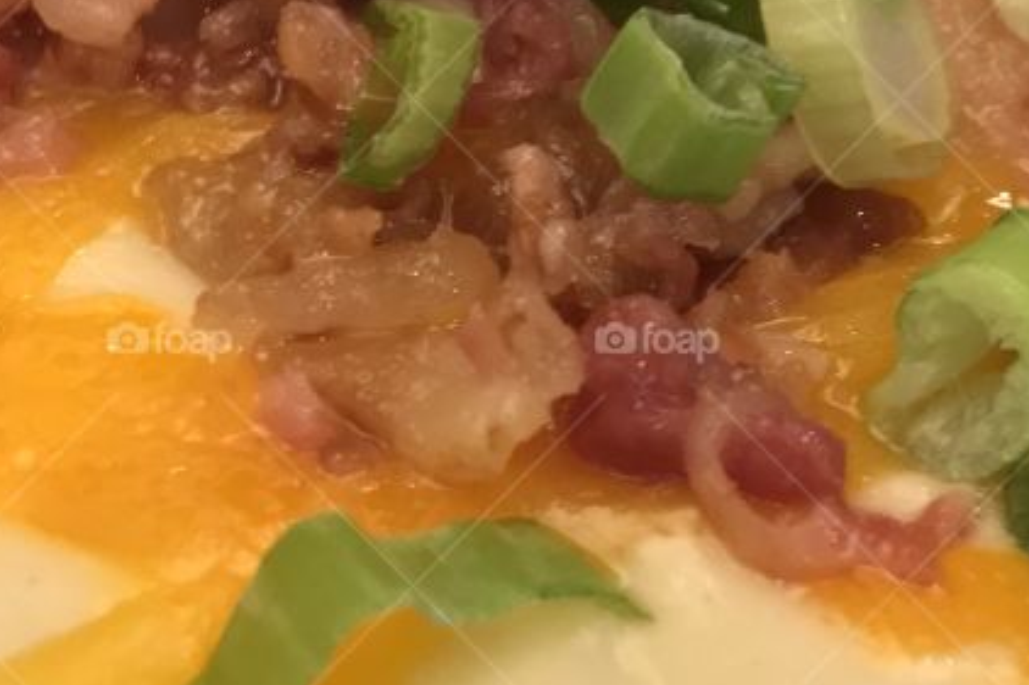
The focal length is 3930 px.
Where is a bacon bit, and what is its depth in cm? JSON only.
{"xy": [737, 452], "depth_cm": 17.3}
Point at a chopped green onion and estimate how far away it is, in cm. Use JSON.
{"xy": [257, 681], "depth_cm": 15.8}
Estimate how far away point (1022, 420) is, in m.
0.17
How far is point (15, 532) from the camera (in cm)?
16.9
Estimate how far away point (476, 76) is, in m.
0.19
